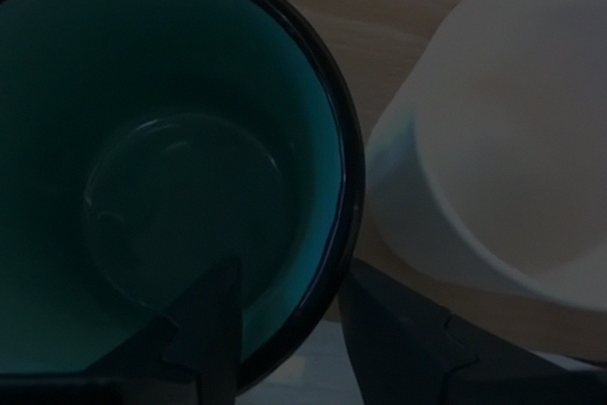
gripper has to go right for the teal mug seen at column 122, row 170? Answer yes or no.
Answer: no
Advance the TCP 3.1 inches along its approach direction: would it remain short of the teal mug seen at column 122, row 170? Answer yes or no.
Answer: no
